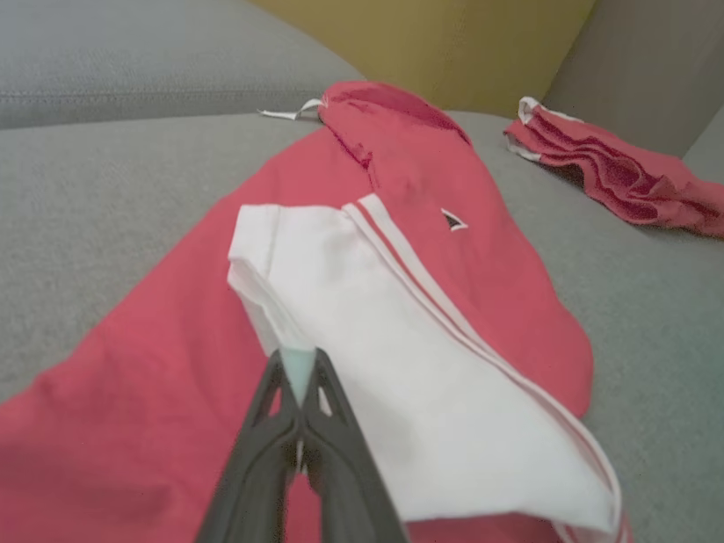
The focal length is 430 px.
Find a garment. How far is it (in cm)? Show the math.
Pixel: (639, 181)
Opposite edges: (611, 210), (637, 146)
Size in the image = √((637 − 611)² + (210 − 146)²) = 69 px
Actual size ≈ 5.4 cm
Depth = focal length × actual size ÷ size in the image = 430 × 5.4 ÷ 69 = 33.7 cm
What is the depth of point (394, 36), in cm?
63.2
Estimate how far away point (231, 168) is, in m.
0.260
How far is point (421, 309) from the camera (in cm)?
15.3
